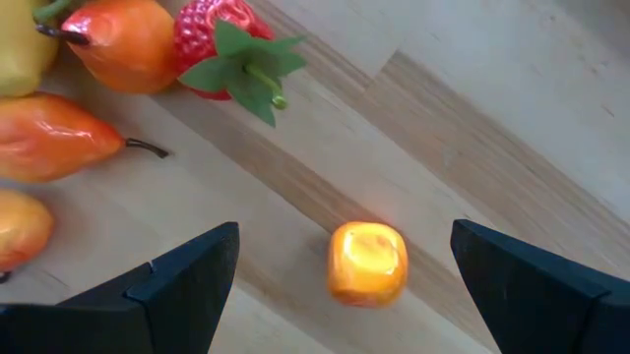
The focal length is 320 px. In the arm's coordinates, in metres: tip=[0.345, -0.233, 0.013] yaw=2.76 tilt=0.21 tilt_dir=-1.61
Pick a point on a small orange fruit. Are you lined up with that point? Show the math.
Small orange fruit: at (367, 263)
Where the gripper would land: (351, 229)
Gap right in the picture ≈ 0.006 m
Gap up in the picture ≈ -0.009 m
Picture right, in the arm's axes = (cos(yaw), sin(yaw)) = (cos(2.76), sin(2.76)) = (-0.928, 0.372)
Picture up, in the arm's axes = (-sin(yaw), cos(yaw)) = (-0.372, -0.928)
Move = gap right × picture right + gap up × picture up = 0.006 × (-0.928, 0.372) + (-0.009) × (-0.372, -0.928) = (-0.002, 0.011) m
Target = tip + move = (0.345, -0.233) + (-0.002, 0.011) = (0.343, -0.222) m
Distance to move = √((-0.002)² + 0.011²) = 0.011 m
Lined up (within 0.02 m)? 0.011 < 0.02, so yes
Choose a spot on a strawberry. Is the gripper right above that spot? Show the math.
Strawberry: at (221, 35)
Where the gripper would land: (351, 229)
Gap right in the picture ≈ -0.035 m
Gap up in the picture ≈ 0.059 m
Picture right, in the arm's axes = (cos(yaw), sin(yaw)) = (cos(2.76), sin(2.76)) = (-0.928, 0.372)
Picture up, in the arm's axes = (-sin(yaw), cos(yaw)) = (-0.372, -0.928)
Move = gap right × picture right + gap up × picture up = -0.035 × (-0.928, 0.372) + 0.059 × (-0.372, -0.928) = (0.011, -0.068) m
Target = tip + move = (0.345, -0.233) + (0.011, -0.068) = (0.356, -0.301) m
Distance to move = √(0.011² + (-0.068)²) = 0.069 m
Lined up (within 0.02 m)? 0.069 ≥ 0.02, so no
